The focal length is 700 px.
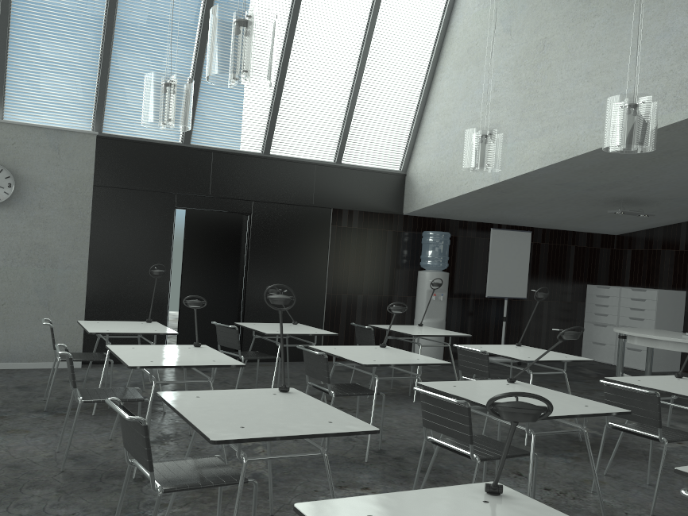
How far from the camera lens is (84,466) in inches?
164

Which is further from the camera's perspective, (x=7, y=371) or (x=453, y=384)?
(x=7, y=371)

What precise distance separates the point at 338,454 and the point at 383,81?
217 inches

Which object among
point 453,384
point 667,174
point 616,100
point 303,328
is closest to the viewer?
point 453,384

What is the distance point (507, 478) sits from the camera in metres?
4.49

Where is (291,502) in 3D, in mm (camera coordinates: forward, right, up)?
(3791, -282, -1329)

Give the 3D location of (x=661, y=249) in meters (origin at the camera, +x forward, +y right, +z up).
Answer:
(10.62, 4.74, 0.12)

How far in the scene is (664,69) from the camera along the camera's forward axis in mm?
6061

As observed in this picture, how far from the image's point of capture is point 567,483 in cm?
445

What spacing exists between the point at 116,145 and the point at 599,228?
23.2ft

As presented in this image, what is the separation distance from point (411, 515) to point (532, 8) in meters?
6.90

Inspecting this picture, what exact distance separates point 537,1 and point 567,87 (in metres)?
1.17

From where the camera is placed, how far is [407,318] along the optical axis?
9614 millimetres

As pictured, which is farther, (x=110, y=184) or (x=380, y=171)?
(x=380, y=171)

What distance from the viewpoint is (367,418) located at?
19.4ft

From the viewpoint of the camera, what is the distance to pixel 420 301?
9.32 m

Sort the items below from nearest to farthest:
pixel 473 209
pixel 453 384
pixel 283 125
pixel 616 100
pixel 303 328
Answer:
1. pixel 453 384
2. pixel 616 100
3. pixel 303 328
4. pixel 283 125
5. pixel 473 209

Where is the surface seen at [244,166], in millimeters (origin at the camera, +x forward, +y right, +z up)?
(8485, -1202, 1104)

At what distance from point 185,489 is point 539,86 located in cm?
601

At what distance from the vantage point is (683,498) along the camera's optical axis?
4294 millimetres

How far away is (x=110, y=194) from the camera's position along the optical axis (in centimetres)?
779

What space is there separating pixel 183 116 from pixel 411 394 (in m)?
3.65
